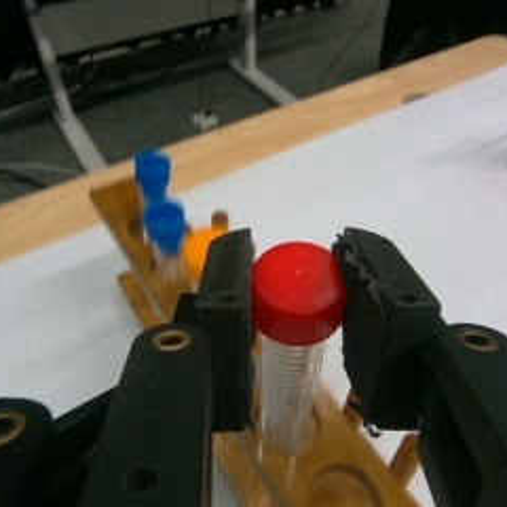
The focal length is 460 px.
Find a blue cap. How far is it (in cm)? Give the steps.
Pixel: (165, 212)
Endpoints: (164, 201), (164, 252)
Apparent size = 252 - 201 = 51 px
True size ~ 2.1 cm
Depth = focal length * true size / apparent size = 460 * 2.1 / 51 = 18.9 cm
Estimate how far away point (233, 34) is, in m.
2.20
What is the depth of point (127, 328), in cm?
29.3
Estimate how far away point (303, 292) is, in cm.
8.4
